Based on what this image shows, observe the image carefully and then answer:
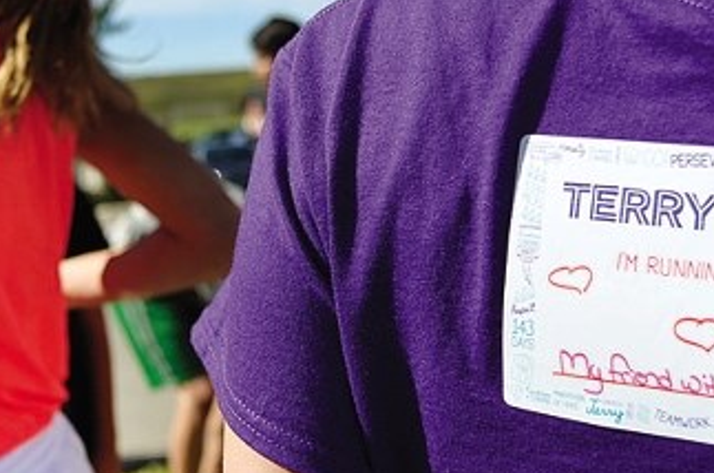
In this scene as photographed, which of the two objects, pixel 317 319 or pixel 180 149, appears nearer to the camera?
pixel 317 319

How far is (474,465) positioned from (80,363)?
6.40 feet

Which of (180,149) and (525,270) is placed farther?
(180,149)

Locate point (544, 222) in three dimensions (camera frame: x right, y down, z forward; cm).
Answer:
(12, -1, 77)

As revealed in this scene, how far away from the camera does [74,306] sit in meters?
2.23

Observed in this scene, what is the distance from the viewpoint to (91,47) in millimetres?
1902

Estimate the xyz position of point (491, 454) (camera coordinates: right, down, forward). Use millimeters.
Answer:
(89, 143, 804)

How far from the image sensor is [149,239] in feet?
6.89

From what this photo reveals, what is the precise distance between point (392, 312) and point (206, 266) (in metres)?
1.31

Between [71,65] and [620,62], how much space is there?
126 cm

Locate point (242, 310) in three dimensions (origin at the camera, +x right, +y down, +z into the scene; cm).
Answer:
(-8, 5, 87)

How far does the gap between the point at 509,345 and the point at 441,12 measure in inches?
8.8

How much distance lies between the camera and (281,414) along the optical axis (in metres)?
0.84

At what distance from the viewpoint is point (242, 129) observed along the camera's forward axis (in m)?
6.85

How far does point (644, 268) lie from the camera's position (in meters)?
0.76

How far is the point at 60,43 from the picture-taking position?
1.83 metres

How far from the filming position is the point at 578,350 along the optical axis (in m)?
0.77

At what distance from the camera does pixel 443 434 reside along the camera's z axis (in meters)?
0.82

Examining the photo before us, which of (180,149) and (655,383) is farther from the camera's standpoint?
(180,149)

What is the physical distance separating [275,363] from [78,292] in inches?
54.5

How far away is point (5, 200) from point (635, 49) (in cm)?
126
